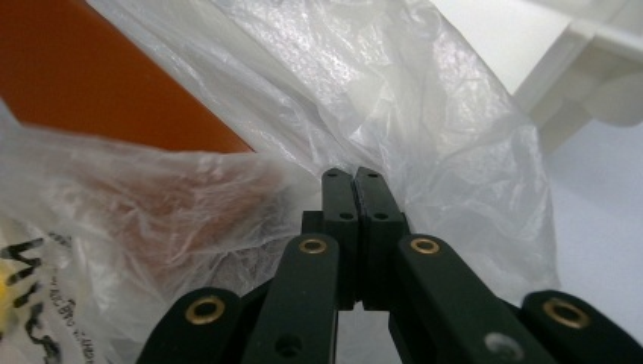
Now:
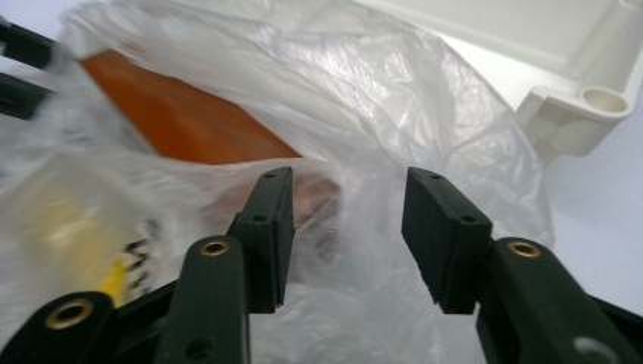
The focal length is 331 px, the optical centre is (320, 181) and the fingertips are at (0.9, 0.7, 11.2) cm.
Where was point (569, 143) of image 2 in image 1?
[613, 107]
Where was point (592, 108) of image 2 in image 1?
out of view
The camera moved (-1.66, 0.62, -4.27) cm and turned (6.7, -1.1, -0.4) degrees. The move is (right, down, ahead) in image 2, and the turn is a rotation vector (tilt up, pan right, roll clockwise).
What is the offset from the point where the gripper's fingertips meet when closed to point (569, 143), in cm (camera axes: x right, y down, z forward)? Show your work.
In image 1: (613, 107)
Lens distortion: small
With the camera's turn undone = (613, 107) rotated by (-6.7, 1.1, 0.4) degrees = (619, 148)
Shift in x = 619 - 569 = 50 px
Pixels from centre = 619 - 320 = 299 px
Depth = (focal length * move right - pixels from centre * move ahead) / shift = (331 * (-1.66) - 299 * (-4.27)) / 50 = (-549.46 - (-1276.73)) / 50 = 727.27 / 50 = 14.5 cm
Right of the camera = (x - centre x) * depth / focal length = (569 - 320) * 14.5 / 331 = 10.9 cm
Down from the camera = (y - centre y) * depth / focal length = (143 - 181) * 14.5 / 331 = -1.7 cm
Offset = (right, down, depth) - fingertips = (10.9, -1.7, 14.5) - (0.9, 0.7, 11.2) = (10.0, -2.4, 3.3) cm
If I closed now, would that point be between the fingertips? no
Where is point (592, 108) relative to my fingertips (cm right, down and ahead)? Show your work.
In image 1: out of view, so can't triangulate
Depth by eye: about 13.1 cm
Right of the camera = (x - centre x) * depth / focal length = (592 - 320) * 13.1 / 331 = 10.8 cm
Down from the camera = (y - centre y) * depth / focal length = (108 - 181) * 13.1 / 331 = -2.9 cm
Offset = (right, down, depth) - fingertips = (10.8, -2.9, 13.1) - (0.9, 0.7, 11.2) = (9.9, -3.6, 1.9) cm
If I closed now, would that point be between the fingertips? no
